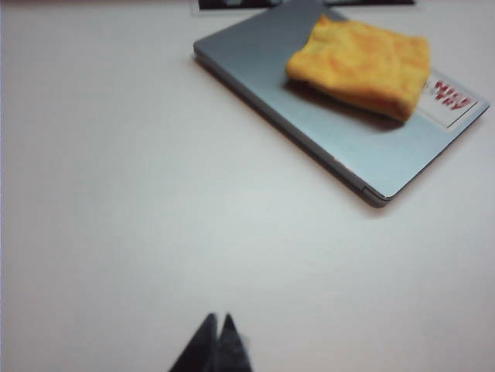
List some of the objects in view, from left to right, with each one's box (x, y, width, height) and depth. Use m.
1. gray laptop: [194, 0, 295, 206]; 0.382 m
2. yellow cloth: [285, 15, 144, 106]; 0.438 m

